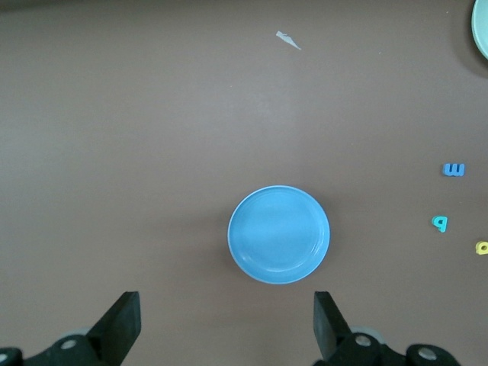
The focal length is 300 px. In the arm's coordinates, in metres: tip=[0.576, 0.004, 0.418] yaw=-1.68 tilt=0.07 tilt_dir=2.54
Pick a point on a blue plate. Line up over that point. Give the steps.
Blue plate: at (278, 234)
Where the gripper would land: (248, 185)
Offset right in the picture ≈ 0.059 m
Offset up in the picture ≈ -0.099 m
Picture right, in the arm's axes = (cos(yaw), sin(yaw)) = (cos(-1.68), sin(-1.68)) = (-0.109, -0.994)
Picture up, in the arm's axes = (-sin(yaw), cos(yaw)) = (0.994, -0.109)
Move = offset right × picture right + offset up × picture up = 0.059 × (-0.109, -0.994) + (-0.099) × (0.994, -0.109) = (-0.105, -0.048) m
New position = tip + move = (0.576, 0.004) + (-0.105, -0.048) = (0.471, -0.044) m
Length of the move = √((-0.105)² + (-0.048)²) = 0.115 m
Lined up before moving (within 0.02 m)? 0.115 ≥ 0.02, so no
